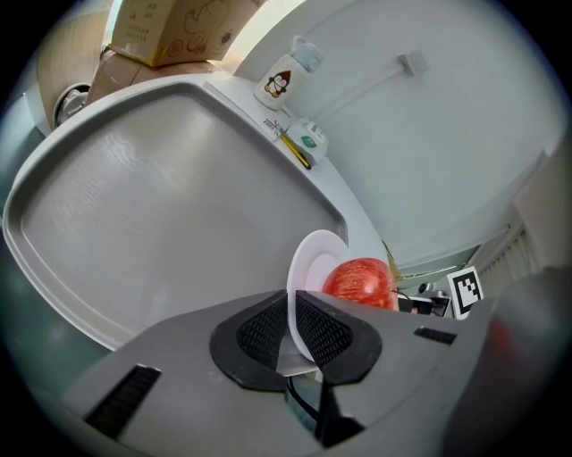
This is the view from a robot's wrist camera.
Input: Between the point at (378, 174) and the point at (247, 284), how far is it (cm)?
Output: 75.5 centimeters
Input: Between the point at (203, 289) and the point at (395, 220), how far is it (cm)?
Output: 112.3 centimeters
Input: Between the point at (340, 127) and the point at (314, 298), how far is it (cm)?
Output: 61.7 centimeters
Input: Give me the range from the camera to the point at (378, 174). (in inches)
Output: 22.9 inches
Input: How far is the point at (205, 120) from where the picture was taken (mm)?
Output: 130 millimeters
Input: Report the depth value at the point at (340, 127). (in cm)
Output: 45.0 centimeters
